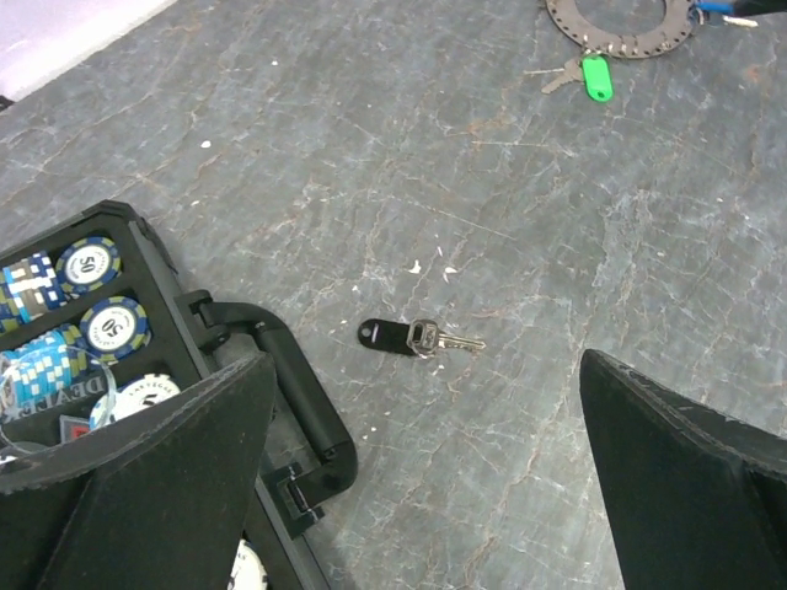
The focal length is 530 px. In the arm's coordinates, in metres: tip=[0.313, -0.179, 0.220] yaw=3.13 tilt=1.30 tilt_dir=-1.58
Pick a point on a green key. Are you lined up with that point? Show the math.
Green key: pixel (594, 64)
Spot straight below the gripper: (433, 456)
Offset right in the image: about 0.145 m
Offset up in the image: about 0.327 m
Image right, in the arm's axes = (cos(yaw), sin(yaw)) = (cos(3.13), sin(3.13)) = (-1.000, 0.012)
Image up, in the arm's axes = (-sin(yaw), cos(yaw)) = (-0.012, -1.000)
Move = offset right * image right + offset up * image up = 0.145 * (-1.000, 0.012) + 0.327 * (-0.012, -1.000) = (-0.149, -0.325) m
Target = tip + move = (0.313, -0.179) + (-0.149, -0.325) = (0.164, -0.504) m
Length of the move = sqrt((-0.149)^2 + (-0.325)^2) = 0.358 m
Lined up (within 0.02 m)? 0.358 >= 0.02, so no
